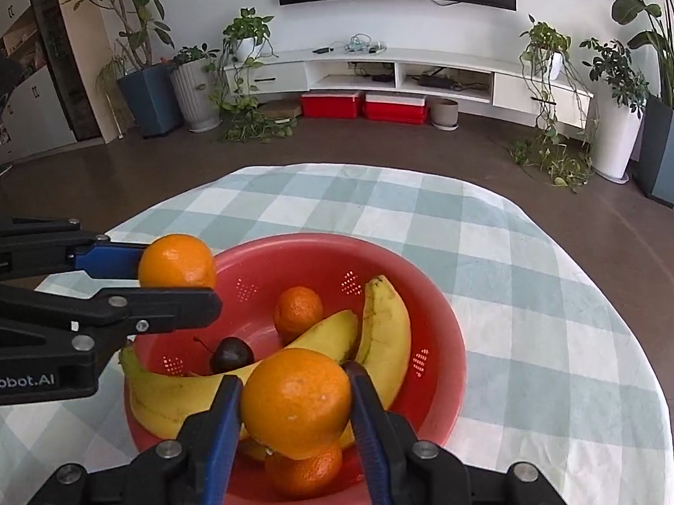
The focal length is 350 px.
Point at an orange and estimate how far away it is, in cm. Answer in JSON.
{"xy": [295, 400], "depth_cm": 10.1}
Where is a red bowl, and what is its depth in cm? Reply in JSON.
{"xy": [336, 265], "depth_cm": 24.7}
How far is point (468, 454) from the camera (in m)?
0.177
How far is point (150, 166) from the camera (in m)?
1.864
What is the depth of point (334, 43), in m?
1.663
